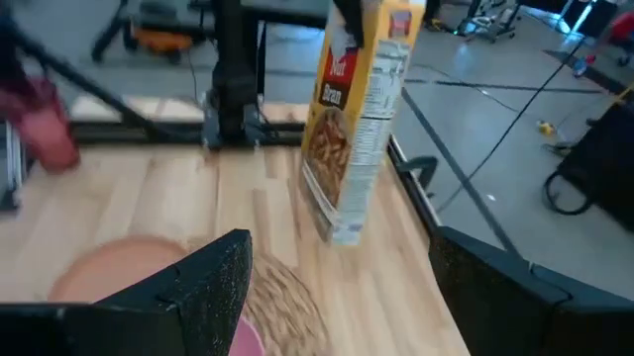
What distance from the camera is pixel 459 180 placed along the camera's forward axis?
2213 mm

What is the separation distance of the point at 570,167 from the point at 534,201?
45.4 cm

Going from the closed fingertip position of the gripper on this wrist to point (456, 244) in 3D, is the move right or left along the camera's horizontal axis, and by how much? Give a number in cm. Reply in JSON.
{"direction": "right", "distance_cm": 2.9}

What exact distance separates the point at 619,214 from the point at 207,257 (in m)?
2.87

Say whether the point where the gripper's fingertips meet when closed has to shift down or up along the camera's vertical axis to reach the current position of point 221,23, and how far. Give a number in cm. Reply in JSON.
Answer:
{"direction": "up", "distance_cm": 29.2}

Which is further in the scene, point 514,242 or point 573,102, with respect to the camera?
point 573,102

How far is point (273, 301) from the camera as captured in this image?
0.47 m

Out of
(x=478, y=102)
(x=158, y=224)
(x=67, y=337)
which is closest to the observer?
(x=67, y=337)

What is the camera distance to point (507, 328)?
0.07 meters

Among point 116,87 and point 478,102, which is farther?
point 478,102

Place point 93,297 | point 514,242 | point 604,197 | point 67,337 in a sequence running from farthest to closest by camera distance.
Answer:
point 604,197
point 514,242
point 93,297
point 67,337

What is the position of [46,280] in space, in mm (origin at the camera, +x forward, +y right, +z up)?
(446, -380, -142)

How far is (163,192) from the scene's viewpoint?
595 mm

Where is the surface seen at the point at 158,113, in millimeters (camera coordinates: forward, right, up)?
(752, -371, 160)

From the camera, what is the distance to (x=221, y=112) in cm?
66.4

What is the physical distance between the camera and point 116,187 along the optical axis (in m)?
0.59

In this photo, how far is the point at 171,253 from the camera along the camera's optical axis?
0.49 meters

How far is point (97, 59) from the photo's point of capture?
2508 mm

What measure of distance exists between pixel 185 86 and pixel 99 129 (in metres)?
1.94

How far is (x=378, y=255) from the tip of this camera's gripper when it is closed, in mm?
481

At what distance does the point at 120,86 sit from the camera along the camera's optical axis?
7.513 ft

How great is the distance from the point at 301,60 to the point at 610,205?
268.6 centimetres

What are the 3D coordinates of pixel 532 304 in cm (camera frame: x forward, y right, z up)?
(6.2, 4.3, -2.4)

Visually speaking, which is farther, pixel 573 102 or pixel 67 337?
pixel 573 102

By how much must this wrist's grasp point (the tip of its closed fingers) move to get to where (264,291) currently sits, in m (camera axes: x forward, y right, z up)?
(0.369, -0.086, -0.148)

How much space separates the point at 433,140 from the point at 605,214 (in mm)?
1250

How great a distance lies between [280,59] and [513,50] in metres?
3.65
